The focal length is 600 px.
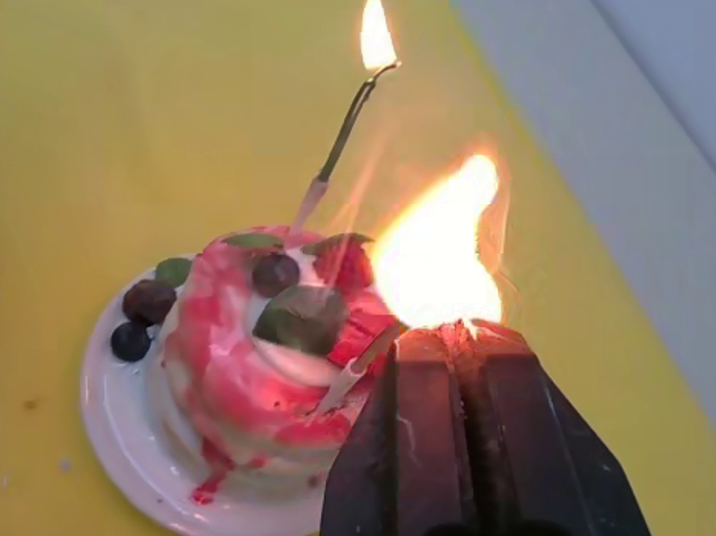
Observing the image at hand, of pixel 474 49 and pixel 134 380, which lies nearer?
pixel 134 380

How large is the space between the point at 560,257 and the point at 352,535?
35.4 centimetres

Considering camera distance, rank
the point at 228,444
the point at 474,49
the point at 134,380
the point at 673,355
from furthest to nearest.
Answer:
the point at 474,49 → the point at 673,355 → the point at 134,380 → the point at 228,444

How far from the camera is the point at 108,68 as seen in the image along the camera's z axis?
313 millimetres

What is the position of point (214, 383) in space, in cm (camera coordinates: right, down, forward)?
(-4.1, 3.3, 17.8)

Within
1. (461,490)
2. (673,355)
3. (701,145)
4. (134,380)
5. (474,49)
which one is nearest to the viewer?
(461,490)

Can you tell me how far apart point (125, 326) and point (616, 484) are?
197 mm

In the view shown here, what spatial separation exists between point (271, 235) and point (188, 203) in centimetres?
10.0

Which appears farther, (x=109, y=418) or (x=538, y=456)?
(x=109, y=418)

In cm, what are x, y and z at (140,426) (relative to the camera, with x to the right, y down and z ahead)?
(-7.4, 5.4, 21.2)

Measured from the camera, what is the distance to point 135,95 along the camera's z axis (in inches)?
12.21

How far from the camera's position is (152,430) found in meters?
0.211

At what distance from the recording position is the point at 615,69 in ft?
2.000

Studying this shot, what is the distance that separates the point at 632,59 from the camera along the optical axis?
2.124 feet

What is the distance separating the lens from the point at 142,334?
0.225 meters

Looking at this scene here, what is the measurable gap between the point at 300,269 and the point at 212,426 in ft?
0.178

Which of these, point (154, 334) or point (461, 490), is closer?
point (461, 490)

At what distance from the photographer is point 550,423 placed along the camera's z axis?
6.7 centimetres

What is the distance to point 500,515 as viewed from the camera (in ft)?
0.200

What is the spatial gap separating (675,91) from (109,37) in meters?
0.556

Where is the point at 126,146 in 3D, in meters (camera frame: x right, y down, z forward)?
(-0.108, -0.057, 0.290)

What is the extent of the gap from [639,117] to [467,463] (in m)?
0.599

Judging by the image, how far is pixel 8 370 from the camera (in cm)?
21.5
